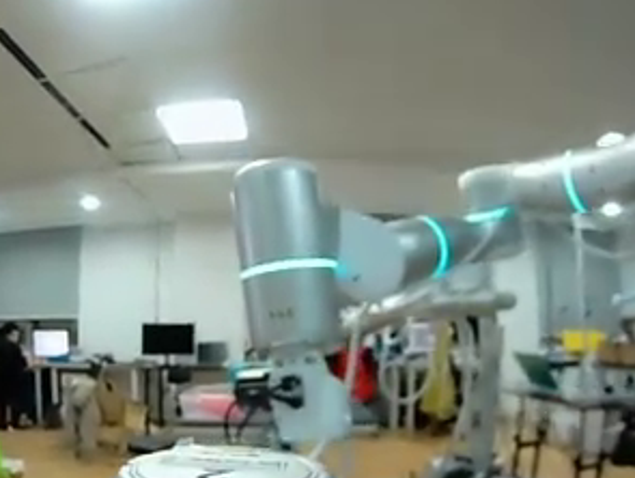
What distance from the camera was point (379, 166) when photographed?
4.313 meters

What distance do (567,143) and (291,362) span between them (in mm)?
4162

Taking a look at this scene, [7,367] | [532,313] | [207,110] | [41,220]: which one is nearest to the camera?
[207,110]

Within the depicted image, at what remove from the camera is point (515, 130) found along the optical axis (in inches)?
139.15

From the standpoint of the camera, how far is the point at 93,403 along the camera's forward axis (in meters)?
3.092

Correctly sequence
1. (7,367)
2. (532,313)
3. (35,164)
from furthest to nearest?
(532,313) → (7,367) → (35,164)

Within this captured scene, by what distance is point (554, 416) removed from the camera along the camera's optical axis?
3422mm

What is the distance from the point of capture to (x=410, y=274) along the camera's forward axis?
2.087ft

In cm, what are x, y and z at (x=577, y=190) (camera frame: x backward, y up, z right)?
(-62.0, 8.9, 40.3)

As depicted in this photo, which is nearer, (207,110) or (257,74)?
(257,74)

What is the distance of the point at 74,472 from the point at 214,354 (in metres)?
2.149

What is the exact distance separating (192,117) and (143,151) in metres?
0.774

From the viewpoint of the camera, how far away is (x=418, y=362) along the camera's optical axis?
472.9 centimetres

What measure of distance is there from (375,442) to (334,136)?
2671mm

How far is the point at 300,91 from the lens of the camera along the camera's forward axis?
3003mm

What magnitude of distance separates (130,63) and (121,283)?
2.914 meters

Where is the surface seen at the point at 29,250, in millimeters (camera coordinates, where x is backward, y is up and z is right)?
(-4558, -37, -3322)

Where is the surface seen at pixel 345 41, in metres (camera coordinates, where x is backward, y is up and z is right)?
(-2.479, 1.144, 0.199)

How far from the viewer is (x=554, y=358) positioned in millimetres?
4387

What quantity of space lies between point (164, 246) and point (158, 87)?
244.4 centimetres

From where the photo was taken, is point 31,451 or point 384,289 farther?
point 31,451

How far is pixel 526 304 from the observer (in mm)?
5033

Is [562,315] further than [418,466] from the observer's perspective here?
Yes
